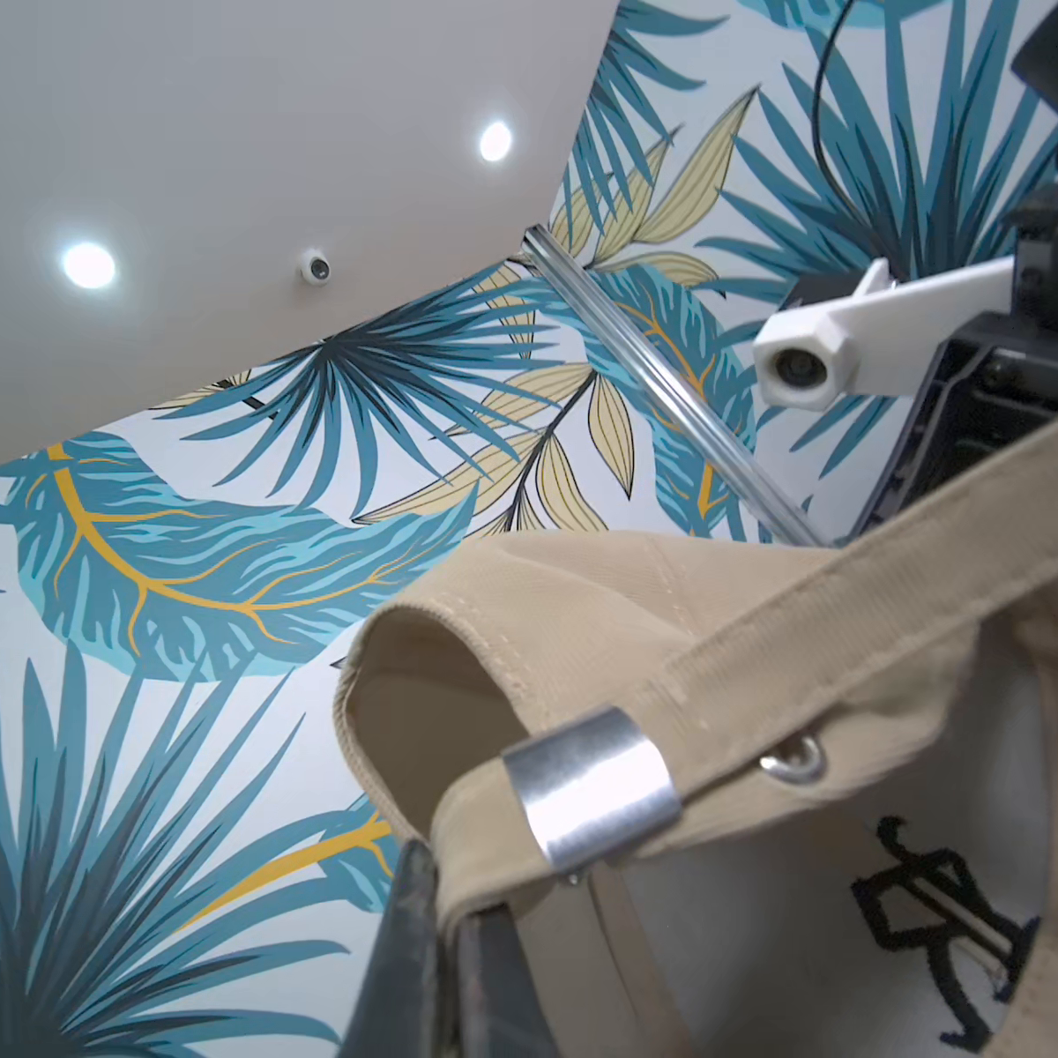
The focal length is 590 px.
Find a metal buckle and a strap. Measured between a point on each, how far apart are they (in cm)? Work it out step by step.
Metal buckle: at (591, 787), depth: about 8.0 cm
Strap: at (974, 514), depth: about 7.8 cm
Gap in the image plane: about 6.1 cm
Depth gap = 8.0 - 7.8 = 0.2 cm
Straight-line distance = sqrt(gap in the image plane^2 + depth gap^2) = sqrt(6.1^2 + 0.2^2) = 6.1 cm
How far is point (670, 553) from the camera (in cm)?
14.1
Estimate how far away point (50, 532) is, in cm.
61.2
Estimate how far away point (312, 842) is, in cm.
53.6
